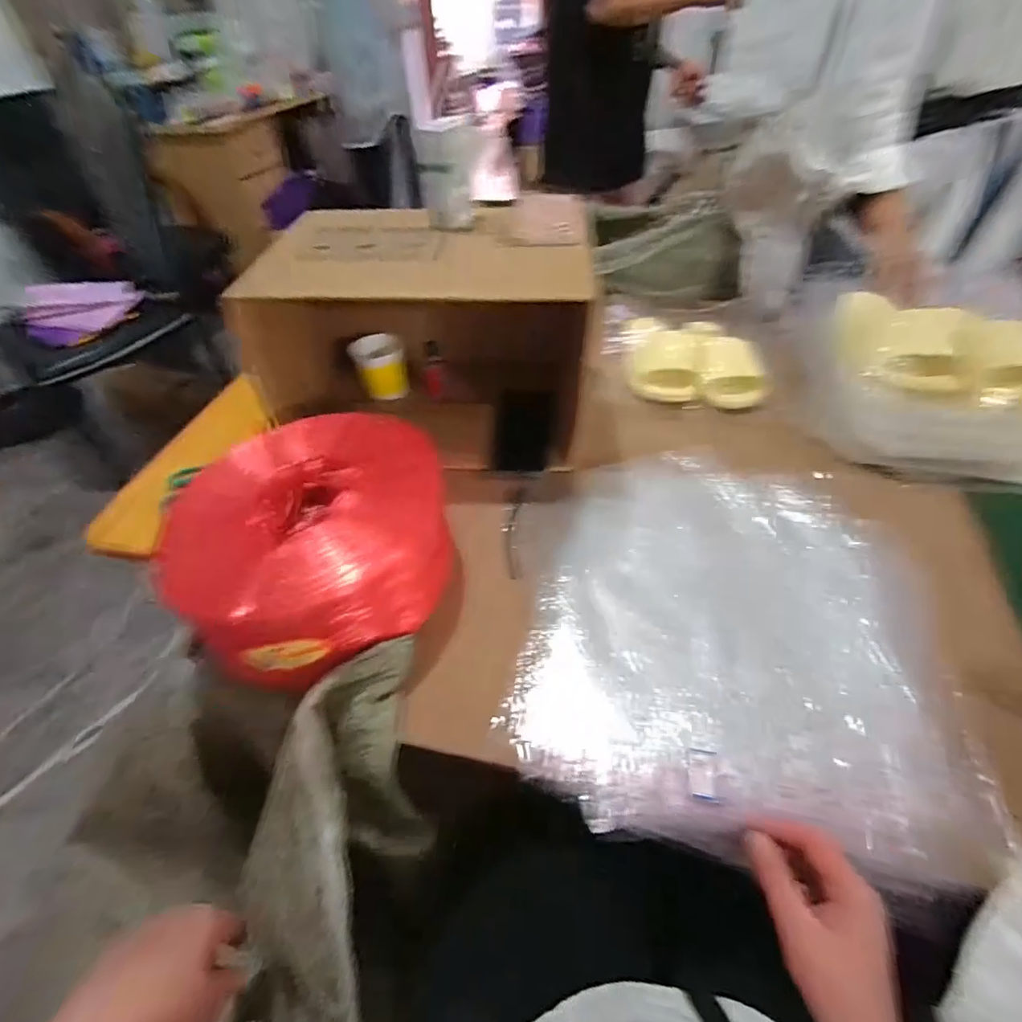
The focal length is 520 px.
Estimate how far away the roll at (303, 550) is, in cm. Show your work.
Opposite edges: (154, 551), (453, 550)
Real span ≈ 31.5 cm
Span in pixels = √((453 − 154)² + (551 − 550)²) = 299 px
Depth = focal length × real span / span in pixels = 520 × 31.5 / 299 = 54.8 cm
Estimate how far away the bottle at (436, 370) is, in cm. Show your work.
Opposite edges: (432, 340), (437, 399)
Real span ≈ 9.6 cm
Span in pixels = √((437 − 432)² + (399 − 340)²) = 59 px
Depth = focal length × real span / span in pixels = 520 × 9.6 / 59 = 84.6 cm
